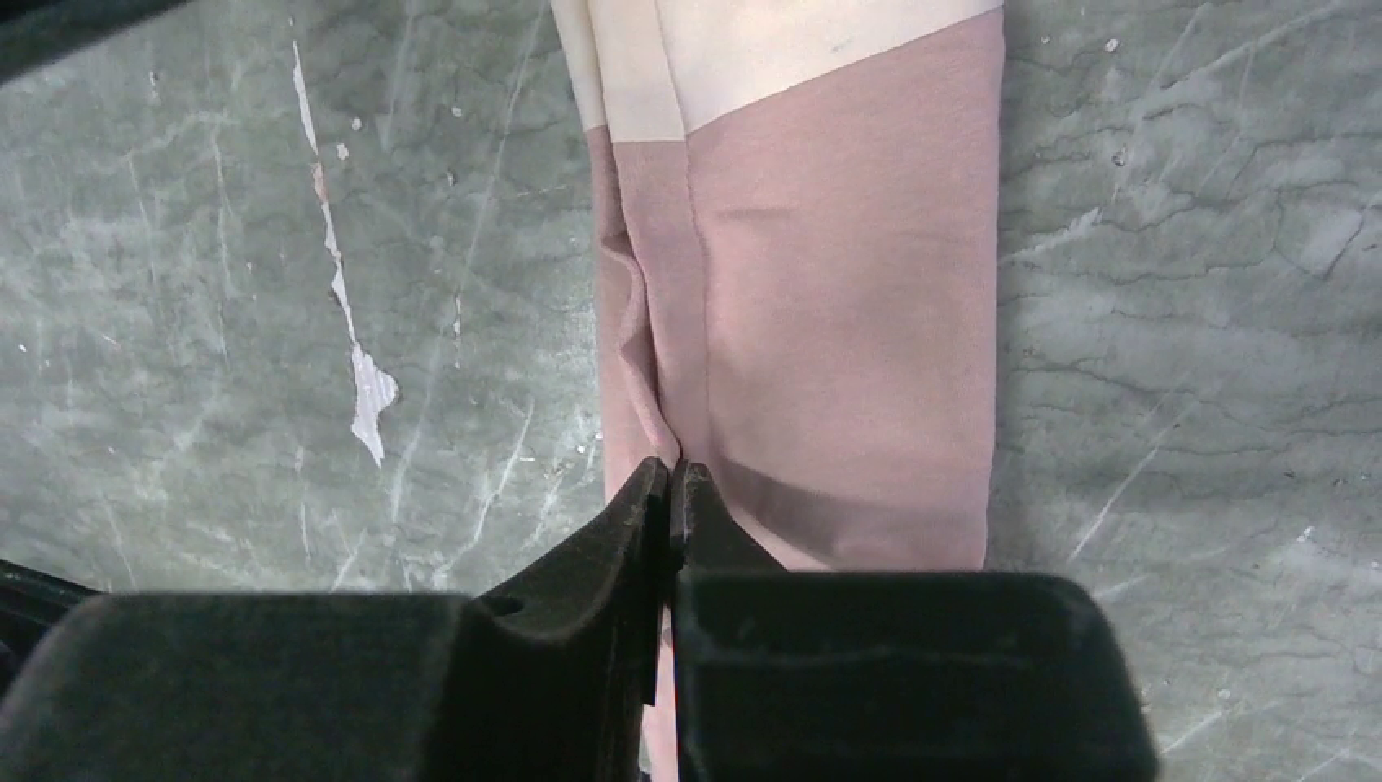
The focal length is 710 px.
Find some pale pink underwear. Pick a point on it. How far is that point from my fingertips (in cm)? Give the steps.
Where the fingertips would meet: pixel (676, 476), depth ~ 14.9 cm
Pale pink underwear: pixel (789, 118), depth ~ 13.7 cm
Ahead = object depth - fingertip depth = 13.7 - 14.9 = -1.2 cm
Right of the fingertips ~ 2.2 cm
Down from the fingertips ~ -7.1 cm
Total distance = sqrt(ahead**2 + right**2 + down**2) = sqrt((-1.2)**2 + 2.2**2 + (-7.1)**2) = 7.5 cm
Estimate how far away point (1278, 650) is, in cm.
15.0
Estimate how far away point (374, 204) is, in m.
0.18
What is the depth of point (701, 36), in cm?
13.5
